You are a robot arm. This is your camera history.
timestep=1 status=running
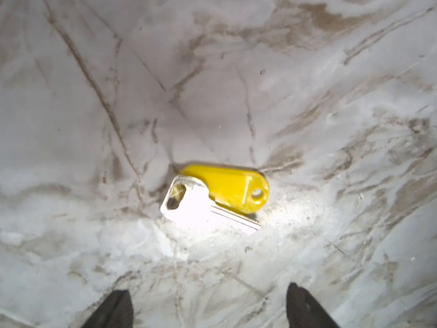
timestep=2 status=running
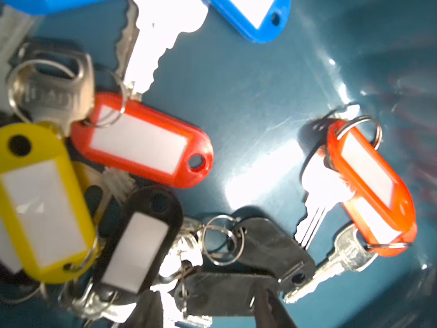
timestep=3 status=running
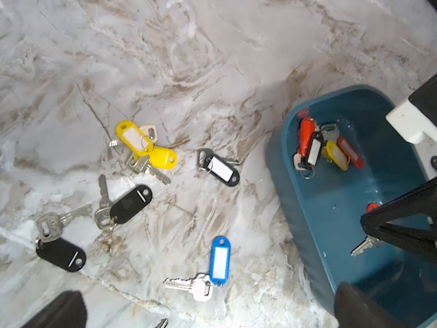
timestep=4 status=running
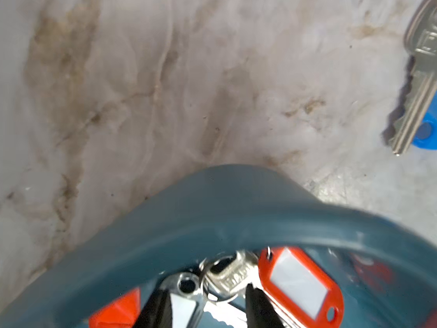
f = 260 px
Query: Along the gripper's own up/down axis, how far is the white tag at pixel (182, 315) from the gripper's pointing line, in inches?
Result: The white tag at pixel (182, 315) is 0.8 in down.
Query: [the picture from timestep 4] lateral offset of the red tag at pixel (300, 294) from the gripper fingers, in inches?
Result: Maybe 1.5 in right.
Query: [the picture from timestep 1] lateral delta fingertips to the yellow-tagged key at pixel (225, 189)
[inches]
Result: 0.3 in right to line up with the yellow-tagged key at pixel (225, 189).
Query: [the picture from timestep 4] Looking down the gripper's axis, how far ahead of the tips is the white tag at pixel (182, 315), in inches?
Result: 0.3 in forward.
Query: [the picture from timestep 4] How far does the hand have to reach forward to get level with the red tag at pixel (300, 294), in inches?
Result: Around 0.4 in to go.
